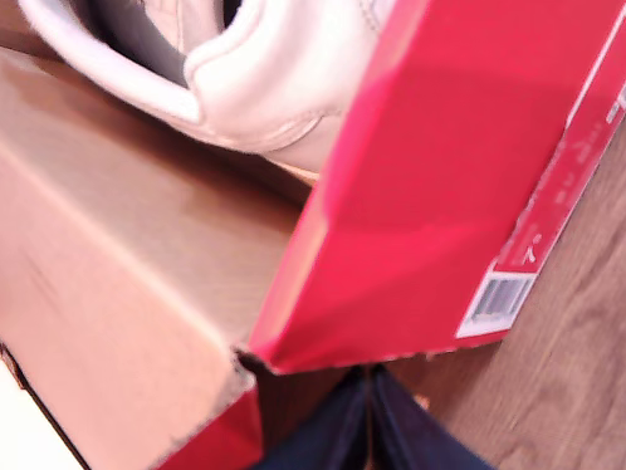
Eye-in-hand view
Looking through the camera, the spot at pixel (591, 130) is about 6 in away.
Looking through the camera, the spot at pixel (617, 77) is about 6 in away.
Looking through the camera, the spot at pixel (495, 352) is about 7 in away.
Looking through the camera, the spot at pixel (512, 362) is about 7 in away.
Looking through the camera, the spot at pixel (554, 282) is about 7 in away.
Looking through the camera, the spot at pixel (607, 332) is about 6 in away.
